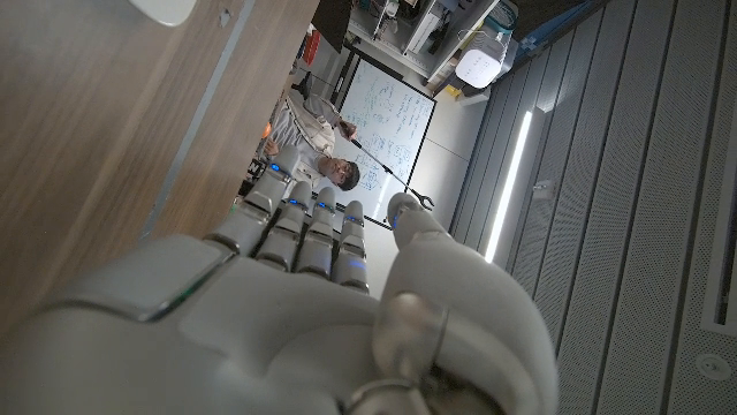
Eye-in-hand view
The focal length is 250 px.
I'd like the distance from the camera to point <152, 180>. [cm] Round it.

23

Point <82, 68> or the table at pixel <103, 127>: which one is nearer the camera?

point <82, 68>

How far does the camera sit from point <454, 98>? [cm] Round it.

246

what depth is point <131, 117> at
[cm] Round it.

18

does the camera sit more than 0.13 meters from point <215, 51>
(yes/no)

yes

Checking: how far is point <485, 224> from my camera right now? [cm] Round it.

207

